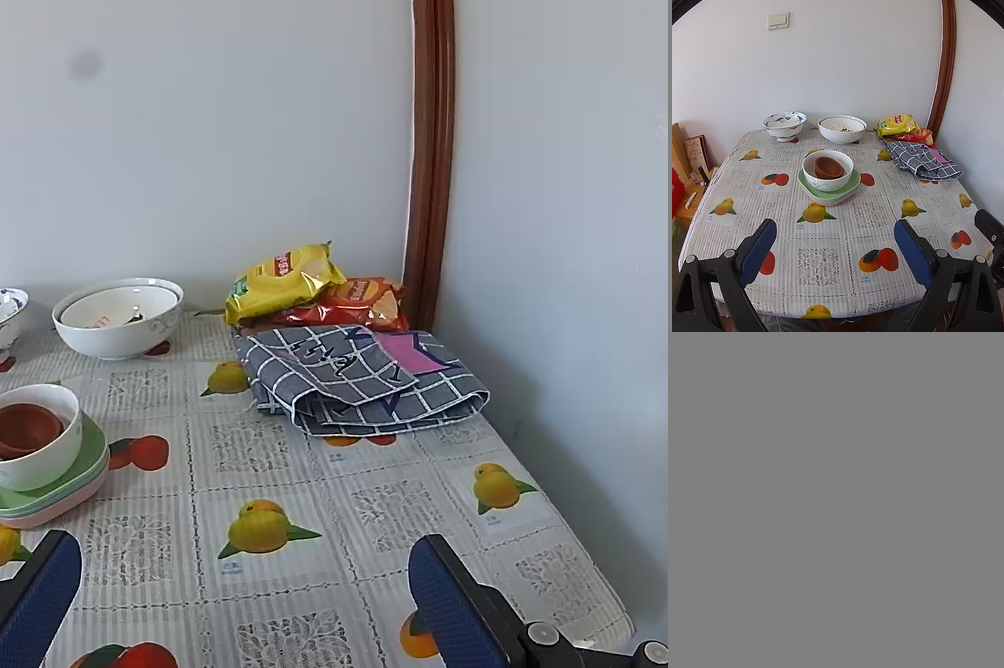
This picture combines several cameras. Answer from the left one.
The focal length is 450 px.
### what is distance of the folded grey checked cloth at x=354, y=376 to the camera
Tell me briefly.
The folded grey checked cloth at x=354, y=376 appears at a camera distance of 54.3 cm.

### The spot at x=481, y=276 — depth? Tell me briefly.
From the viewpoint of this photo, the spot at x=481, y=276 is 72.6 cm away.

### Find out if the spot at x=545, y=378 is farther than 100 cm from the camera
No

